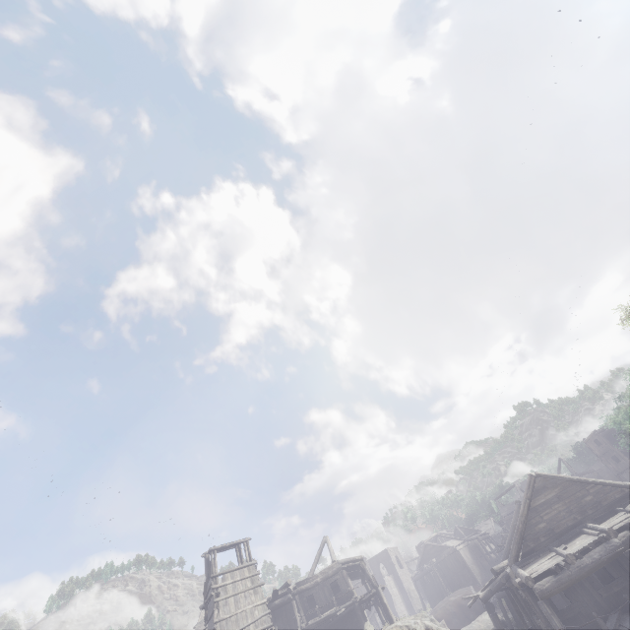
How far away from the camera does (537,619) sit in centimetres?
1650

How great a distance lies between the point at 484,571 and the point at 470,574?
182 inches

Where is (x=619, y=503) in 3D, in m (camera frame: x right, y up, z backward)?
(16.53, -10.23, -17.09)

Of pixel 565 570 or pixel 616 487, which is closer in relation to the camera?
pixel 565 570

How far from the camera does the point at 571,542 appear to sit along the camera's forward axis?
16.2 meters

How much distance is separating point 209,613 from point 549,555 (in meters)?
22.4

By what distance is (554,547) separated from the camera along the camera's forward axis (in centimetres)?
1633

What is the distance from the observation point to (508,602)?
104 feet

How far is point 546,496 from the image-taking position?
18359 mm

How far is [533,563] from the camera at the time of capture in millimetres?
16438

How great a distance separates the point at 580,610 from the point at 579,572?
242 cm

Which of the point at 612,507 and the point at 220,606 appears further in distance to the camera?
the point at 220,606

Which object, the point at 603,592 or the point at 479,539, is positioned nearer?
the point at 603,592

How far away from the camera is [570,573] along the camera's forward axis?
14.5 meters

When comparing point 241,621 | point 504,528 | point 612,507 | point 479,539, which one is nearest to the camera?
point 612,507

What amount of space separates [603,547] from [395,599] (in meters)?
66.1

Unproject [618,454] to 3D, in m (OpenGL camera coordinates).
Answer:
(46.24, -21.21, -47.97)

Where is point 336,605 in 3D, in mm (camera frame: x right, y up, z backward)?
(1747, -24009, -26000)

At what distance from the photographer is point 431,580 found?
5478 cm

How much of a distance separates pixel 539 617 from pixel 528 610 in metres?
4.76

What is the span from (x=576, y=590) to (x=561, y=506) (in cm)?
373

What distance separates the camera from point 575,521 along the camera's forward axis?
1733cm

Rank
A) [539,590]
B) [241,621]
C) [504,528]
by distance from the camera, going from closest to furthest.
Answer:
[539,590] < [241,621] < [504,528]
